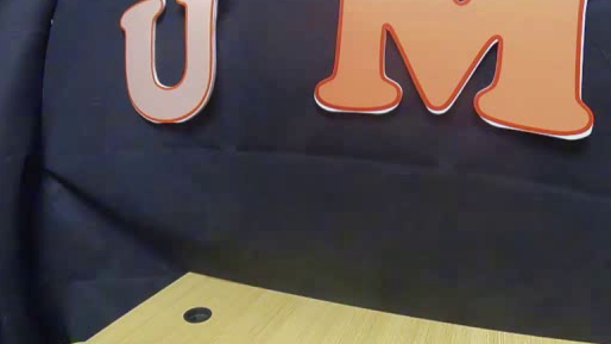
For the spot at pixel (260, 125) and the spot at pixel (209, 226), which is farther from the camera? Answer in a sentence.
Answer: The spot at pixel (209, 226) is the farther one.
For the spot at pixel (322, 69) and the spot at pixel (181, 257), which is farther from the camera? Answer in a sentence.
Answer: The spot at pixel (181, 257) is the farther one.
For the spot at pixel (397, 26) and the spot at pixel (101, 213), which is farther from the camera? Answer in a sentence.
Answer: The spot at pixel (101, 213) is the farther one.
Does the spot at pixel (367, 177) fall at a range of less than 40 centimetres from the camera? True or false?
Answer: False
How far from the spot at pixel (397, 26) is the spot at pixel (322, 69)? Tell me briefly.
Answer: Approximately 12.2 centimetres.
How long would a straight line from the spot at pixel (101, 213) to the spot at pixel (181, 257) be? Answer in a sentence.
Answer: That's roughly 24.6 centimetres.
